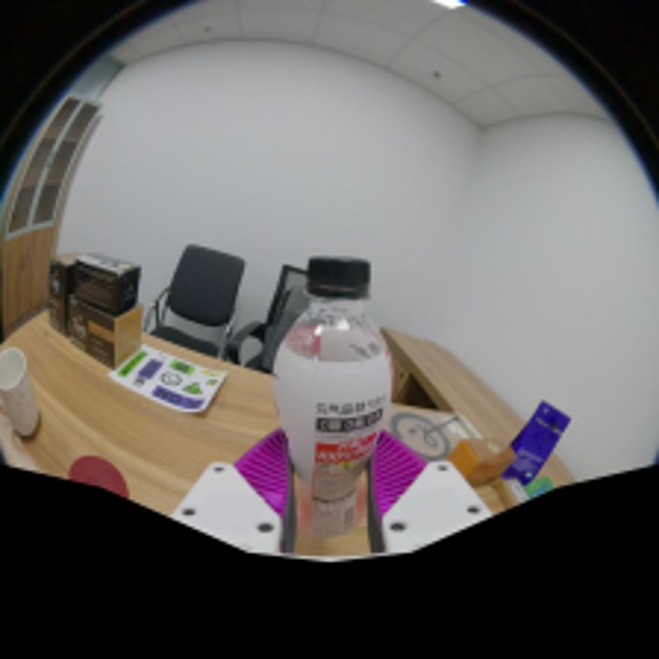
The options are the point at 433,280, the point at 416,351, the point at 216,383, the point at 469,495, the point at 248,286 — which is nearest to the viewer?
the point at 469,495

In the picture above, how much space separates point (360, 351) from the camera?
96 millimetres

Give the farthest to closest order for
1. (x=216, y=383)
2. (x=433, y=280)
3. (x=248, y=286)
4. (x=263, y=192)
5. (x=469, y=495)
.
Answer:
1. (x=433, y=280)
2. (x=248, y=286)
3. (x=263, y=192)
4. (x=216, y=383)
5. (x=469, y=495)

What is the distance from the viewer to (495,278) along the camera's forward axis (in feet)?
3.911

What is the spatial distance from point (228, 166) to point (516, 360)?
74.55 inches

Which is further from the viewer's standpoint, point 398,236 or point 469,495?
point 398,236

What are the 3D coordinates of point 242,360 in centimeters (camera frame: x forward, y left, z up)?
(161.9, 57.3, -20.8)

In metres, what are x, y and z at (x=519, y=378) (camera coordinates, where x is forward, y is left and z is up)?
(0.912, -0.856, -0.223)

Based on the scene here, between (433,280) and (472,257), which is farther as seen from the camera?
(433,280)

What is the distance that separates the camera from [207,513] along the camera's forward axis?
61 mm

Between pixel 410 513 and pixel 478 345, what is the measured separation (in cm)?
139.6

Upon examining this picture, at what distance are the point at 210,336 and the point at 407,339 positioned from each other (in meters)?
1.188

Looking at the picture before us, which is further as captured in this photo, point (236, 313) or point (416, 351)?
point (236, 313)

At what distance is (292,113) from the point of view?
1179mm

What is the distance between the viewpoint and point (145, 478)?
0.636ft

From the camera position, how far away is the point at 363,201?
145.3 cm

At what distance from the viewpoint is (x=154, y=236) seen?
129.7 centimetres

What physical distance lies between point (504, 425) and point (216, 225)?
174.2cm

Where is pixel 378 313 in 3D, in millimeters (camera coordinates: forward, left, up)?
(1705, -322, 103)

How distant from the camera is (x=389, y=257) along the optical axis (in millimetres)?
1594

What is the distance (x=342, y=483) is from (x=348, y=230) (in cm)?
154.9

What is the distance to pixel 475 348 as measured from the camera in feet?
4.083

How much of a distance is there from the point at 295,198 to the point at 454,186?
3.735ft
